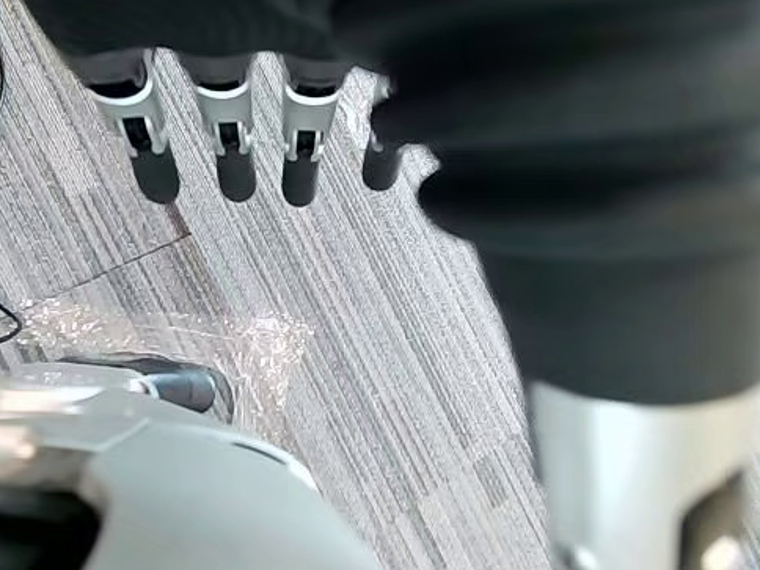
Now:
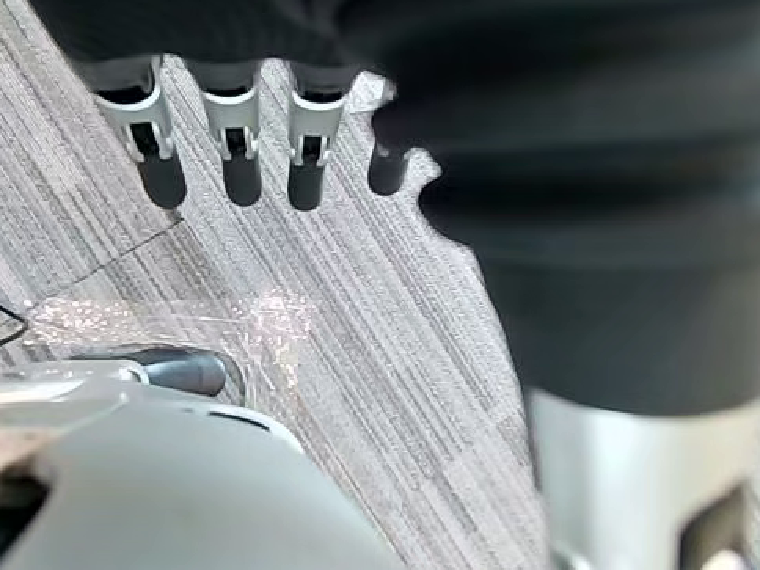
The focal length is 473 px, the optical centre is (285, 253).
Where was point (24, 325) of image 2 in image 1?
[19, 324]
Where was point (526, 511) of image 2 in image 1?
[494, 551]
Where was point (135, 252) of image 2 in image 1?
[140, 261]
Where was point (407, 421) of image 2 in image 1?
[388, 453]
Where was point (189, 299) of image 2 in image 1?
[187, 312]
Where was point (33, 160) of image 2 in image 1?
[49, 162]
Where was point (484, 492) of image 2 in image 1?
[456, 529]
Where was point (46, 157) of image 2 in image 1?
[61, 160]
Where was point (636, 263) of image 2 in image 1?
on the gripper
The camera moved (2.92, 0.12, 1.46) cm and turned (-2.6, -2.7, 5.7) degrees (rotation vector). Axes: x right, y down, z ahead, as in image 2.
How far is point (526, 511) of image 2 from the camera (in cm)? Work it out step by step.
In image 1: (494, 551)
Lens distortion: small
Without the rotation = (494, 551) rotated by (2.6, 2.7, -5.7) degrees = (543, 505)
Parallax in x = 543 - 526 = 17 px
Pixels from centre = 543 - 285 = 258 px
Depth = (focal length * move right - pixels from centre * move ahead) / parallax = (473 * 2.92 - 258 * 1.46) / 17 = (1381.16 - 376.68) / 17 = 1004.48 / 17 = 59.1 cm
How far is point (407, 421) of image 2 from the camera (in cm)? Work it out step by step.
In image 1: (388, 453)
Lens distortion: small
Without the rotation = (388, 453) rotated by (2.6, 2.7, -5.7) degrees = (428, 418)
Parallax in x = 428 - 407 = 21 px
Pixels from centre = 428 - 285 = 143 px
Depth = (focal length * move right - pixels from centre * move ahead) / parallax = (473 * 2.92 - 143 * 1.46) / 21 = (1381.16 - 208.78) / 21 = 1172.38 / 21 = 55.8 cm
